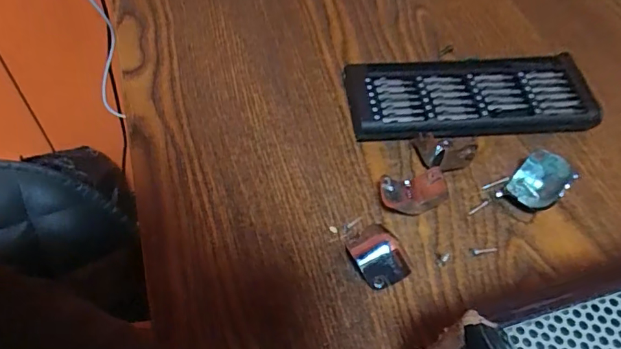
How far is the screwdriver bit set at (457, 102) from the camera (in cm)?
30.8
